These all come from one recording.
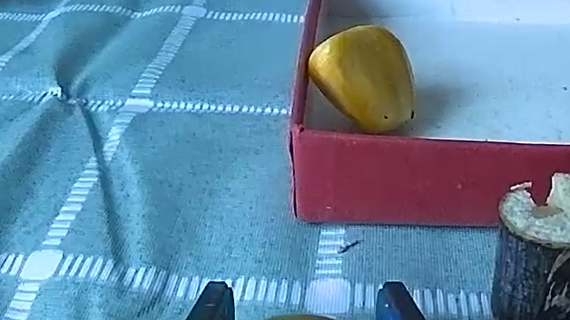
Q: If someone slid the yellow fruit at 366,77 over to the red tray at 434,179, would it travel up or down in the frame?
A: down
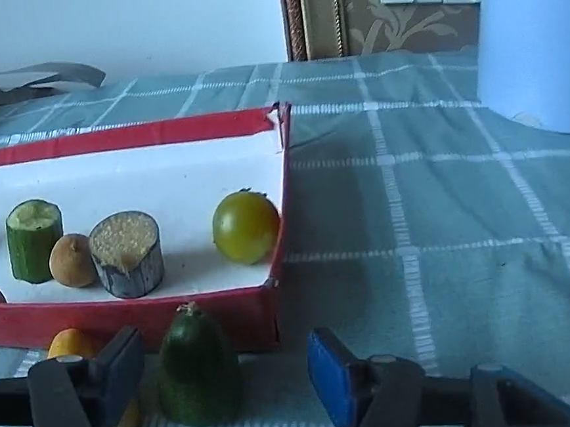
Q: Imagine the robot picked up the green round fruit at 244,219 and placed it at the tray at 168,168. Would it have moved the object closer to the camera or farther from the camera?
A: farther
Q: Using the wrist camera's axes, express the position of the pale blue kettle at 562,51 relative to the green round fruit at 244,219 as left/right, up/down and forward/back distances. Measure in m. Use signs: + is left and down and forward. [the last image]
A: (-0.256, -0.132, +0.070)
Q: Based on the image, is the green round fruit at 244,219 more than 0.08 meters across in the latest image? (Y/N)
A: N
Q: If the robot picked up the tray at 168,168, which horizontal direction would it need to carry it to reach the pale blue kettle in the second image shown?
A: right
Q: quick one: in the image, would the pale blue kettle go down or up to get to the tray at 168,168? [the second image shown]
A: down
